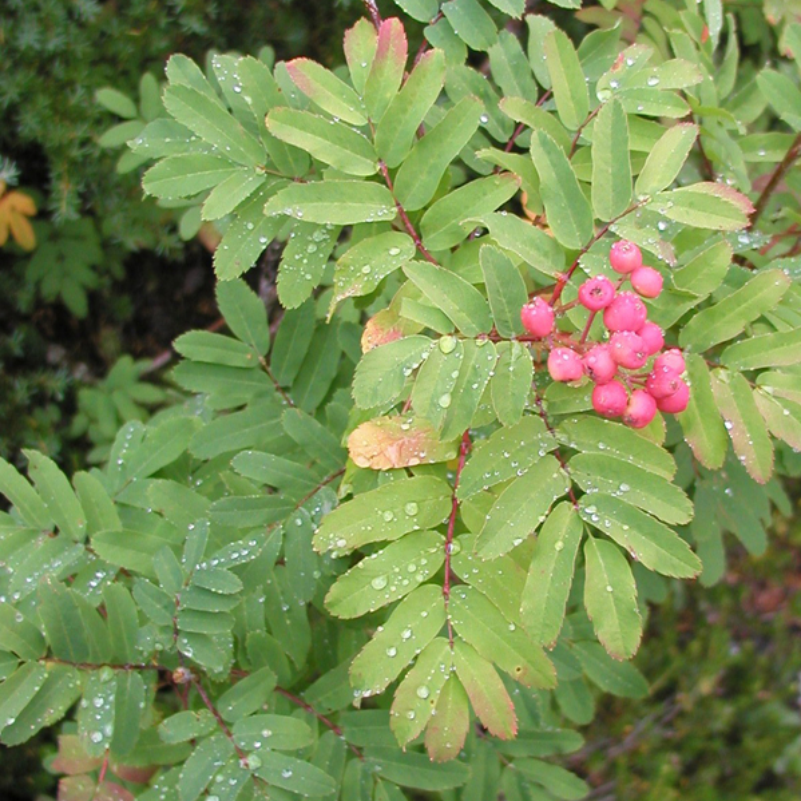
- the cluster of pink berries at (618, 344) - width: 3 cm
- the green leaflet at (551, 575) major axis length: 3 cm
- 3D dist the reddish branch at (453, 522) to the green leaflet at (551, 575): 3 cm
